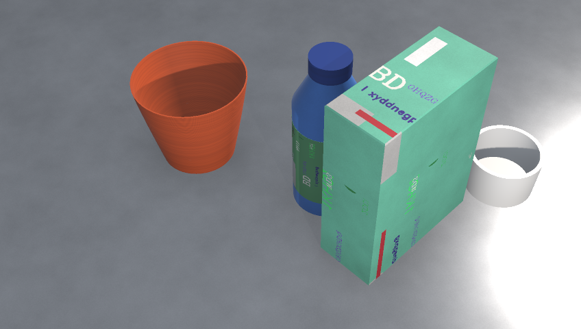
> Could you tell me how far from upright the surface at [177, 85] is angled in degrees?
11 deg
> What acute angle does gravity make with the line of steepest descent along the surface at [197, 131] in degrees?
10 deg
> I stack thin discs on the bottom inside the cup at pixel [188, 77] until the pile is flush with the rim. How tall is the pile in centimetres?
7.5 centimetres
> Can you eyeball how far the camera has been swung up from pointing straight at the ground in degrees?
43 deg
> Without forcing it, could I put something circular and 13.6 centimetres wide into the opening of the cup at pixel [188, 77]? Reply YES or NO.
NO
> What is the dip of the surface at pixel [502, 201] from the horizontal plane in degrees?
87 deg
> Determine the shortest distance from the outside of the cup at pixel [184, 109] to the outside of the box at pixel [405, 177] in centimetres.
10.0 centimetres
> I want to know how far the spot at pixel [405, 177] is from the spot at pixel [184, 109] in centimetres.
23.7 centimetres
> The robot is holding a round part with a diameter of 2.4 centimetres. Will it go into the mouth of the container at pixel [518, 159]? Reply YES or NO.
YES
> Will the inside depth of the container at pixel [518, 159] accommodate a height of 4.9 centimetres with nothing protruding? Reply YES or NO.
NO
